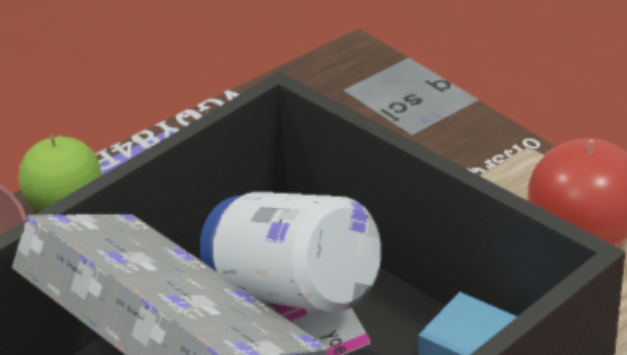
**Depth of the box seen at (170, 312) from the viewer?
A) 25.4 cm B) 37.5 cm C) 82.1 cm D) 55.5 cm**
C) 82.1 cm

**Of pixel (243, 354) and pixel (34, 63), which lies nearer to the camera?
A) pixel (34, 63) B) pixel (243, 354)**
B) pixel (243, 354)

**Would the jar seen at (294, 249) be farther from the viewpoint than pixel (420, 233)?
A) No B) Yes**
A) No

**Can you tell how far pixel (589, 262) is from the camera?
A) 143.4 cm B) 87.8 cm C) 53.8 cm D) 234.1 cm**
B) 87.8 cm

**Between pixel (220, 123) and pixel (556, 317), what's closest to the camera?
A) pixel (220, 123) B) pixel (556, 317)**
B) pixel (556, 317)

